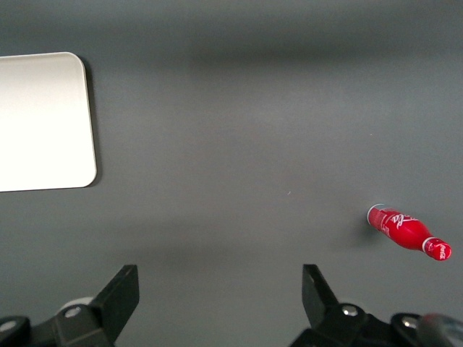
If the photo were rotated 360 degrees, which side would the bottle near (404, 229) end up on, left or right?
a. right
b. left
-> a. right
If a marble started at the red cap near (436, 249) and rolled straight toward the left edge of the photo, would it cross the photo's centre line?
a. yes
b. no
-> a. yes
